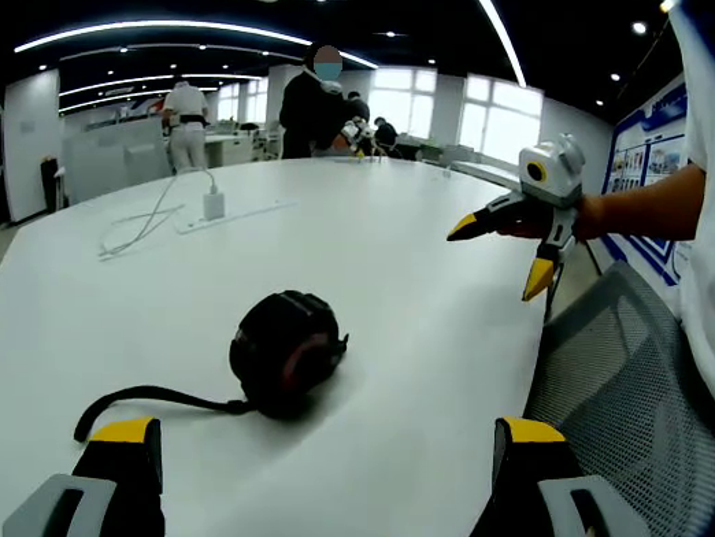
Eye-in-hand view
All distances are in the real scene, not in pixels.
d(the point at x=202, y=163, the point at x=285, y=488): 290 cm
d(the point at x=273, y=133, the point at x=434, y=450): 526 cm
d(the point at x=552, y=210, the point at x=382, y=536): 36 cm
less depth (the point at x=273, y=133 vs the point at x=552, y=210): The point at x=552, y=210
the point at x=518, y=417 camera depth: 22 cm
the point at x=202, y=163 range from camera: 238 cm
which farther the point at x=434, y=450 or the point at x=382, y=536: The point at x=434, y=450
